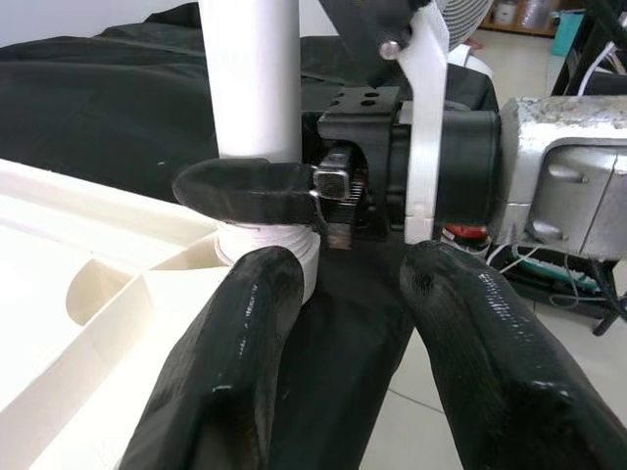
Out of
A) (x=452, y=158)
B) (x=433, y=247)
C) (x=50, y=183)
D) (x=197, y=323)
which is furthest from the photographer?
(x=50, y=183)

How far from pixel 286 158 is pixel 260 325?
0.378 feet

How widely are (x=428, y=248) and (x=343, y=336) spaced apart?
11.0cm

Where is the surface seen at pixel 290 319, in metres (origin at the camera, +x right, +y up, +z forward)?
(-0.006, -0.020, 0.091)

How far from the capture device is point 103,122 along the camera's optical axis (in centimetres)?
36.6

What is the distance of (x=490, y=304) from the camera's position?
0.217 feet

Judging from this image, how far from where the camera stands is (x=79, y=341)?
149 millimetres

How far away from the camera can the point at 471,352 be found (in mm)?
64

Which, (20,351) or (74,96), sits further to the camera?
(74,96)

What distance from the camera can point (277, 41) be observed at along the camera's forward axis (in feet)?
0.480

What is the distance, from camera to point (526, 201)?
130mm

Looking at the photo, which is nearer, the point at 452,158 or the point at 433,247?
the point at 433,247

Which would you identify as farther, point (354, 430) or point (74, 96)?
point (74, 96)

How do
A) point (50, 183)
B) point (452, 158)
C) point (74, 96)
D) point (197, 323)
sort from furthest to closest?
point (74, 96) > point (50, 183) > point (452, 158) > point (197, 323)

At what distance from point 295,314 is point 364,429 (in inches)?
3.95

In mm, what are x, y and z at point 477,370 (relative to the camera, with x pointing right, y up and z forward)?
(25, -22, 62)

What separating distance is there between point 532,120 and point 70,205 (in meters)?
0.221

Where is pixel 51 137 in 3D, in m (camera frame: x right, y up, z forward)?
(-0.240, 0.085, 0.358)

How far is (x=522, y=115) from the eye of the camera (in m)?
0.126

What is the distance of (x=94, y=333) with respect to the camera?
0.153 m

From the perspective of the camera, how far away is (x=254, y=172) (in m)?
0.153

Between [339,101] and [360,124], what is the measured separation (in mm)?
22

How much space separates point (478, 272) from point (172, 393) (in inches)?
2.21
